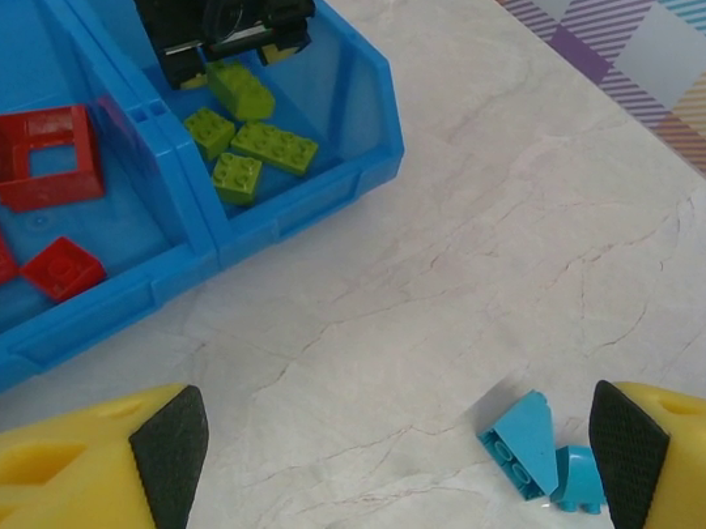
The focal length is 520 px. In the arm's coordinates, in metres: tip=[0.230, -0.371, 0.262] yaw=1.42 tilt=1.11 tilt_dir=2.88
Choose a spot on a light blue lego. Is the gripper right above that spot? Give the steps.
Light blue lego: at (519, 440)
Going straight down, the gripper lands: below the picture
Offset right in the picture ≈ 0.120 m
Offset up in the picture ≈ 0.049 m
Picture right, in the arm's axes = (cos(yaw), sin(yaw)) = (cos(1.42), sin(1.42)) = (0.150, 0.989)
Picture up, in the arm's axes = (-sin(yaw), cos(yaw)) = (-0.989, 0.150)
Move = offset right × picture right + offset up × picture up = 0.120 × (0.150, 0.989) + 0.049 × (-0.989, 0.150) = (-0.030, 0.126) m
New position = tip + move = (0.230, -0.371) + (-0.030, 0.126) = (0.200, -0.245) m
Distance to move = √((-0.030)² + 0.126²) = 0.130 m
Lined up (within 0.02 m)? 0.130 ≥ 0.02, so no
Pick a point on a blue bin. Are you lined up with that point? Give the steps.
Blue bin: at (147, 231)
Going straight down, the gripper lands: below the picture
Offset right in the picture ≈ -0.129 m
Offset up in the picture ≈ 0.184 m
Picture right, in the arm's axes = (cos(yaw), sin(yaw)) = (cos(1.42), sin(1.42)) = (0.150, 0.989)
Picture up, in the arm's axes = (-sin(yaw), cos(yaw)) = (-0.989, 0.150)
Move = offset right × picture right + offset up × picture up = -0.129 × (0.150, 0.989) + 0.184 × (-0.989, 0.150) = (-0.201, -0.100) m
New position = tip + move = (0.230, -0.371) + (-0.201, -0.100) = (0.029, -0.471) m
Distance to move = √((-0.201)² + (-0.100)²) = 0.225 m
Lined up (within 0.02 m)? 0.225 ≥ 0.02, so no
